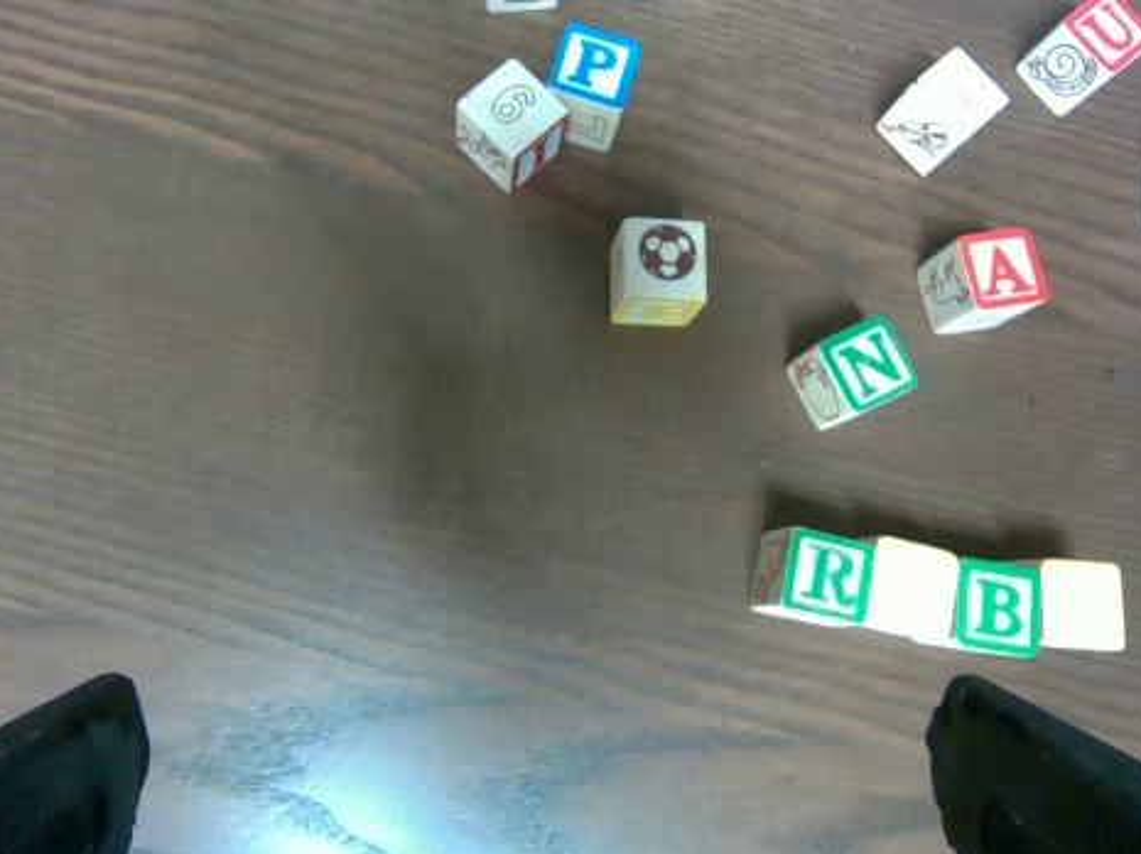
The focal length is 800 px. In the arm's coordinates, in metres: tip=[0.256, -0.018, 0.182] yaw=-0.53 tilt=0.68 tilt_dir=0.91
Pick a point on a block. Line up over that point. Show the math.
Block: pixel (948, 106)
Spot straight below the gripper: (469, 652)
Offset right in the image ≈ 0.178 m
Offset up in the image ≈ 0.207 m
Image right, in the arm's axes = (cos(yaw), sin(yaw)) = (cos(-0.53), sin(-0.53)) = (0.863, -0.506)
Image up, in the arm's axes = (-sin(yaw), cos(yaw)) = (0.506, 0.863)
Move = offset right × image right + offset up × image up = 0.178 × (0.863, -0.506) + 0.207 × (0.506, 0.863) = (0.258, 0.089) m
Target = tip + move = (0.256, -0.018) + (0.258, 0.089) = (0.514, 0.071) m
Distance to move = √(0.258² + 0.089²) = 0.273 m
Lined up before moving (within 0.02 m)? 0.273 ≥ 0.02, so no
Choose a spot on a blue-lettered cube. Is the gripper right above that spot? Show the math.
Blue-lettered cube: pixel (599, 52)
Spot straight below the gripper: (469, 652)
Offset right in the image ≈ 0.041 m
Offset up in the image ≈ 0.219 m
Image right, in the arm's axes = (cos(yaw), sin(yaw)) = (cos(-0.53), sin(-0.53)) = (0.863, -0.506)
Image up, in the arm's axes = (-sin(yaw), cos(yaw)) = (0.506, 0.863)
Move = offset right × image right + offset up × image up = 0.041 × (0.863, -0.506) + 0.219 × (0.506, 0.863) = (0.146, 0.168) m
Target = tip + move = (0.256, -0.018) + (0.146, 0.168) = (0.402, 0.150) m
Distance to move = √(0.146² + 0.168²) = 0.223 m
Lined up (within 0.02 m)? 0.223 ≥ 0.02, so no
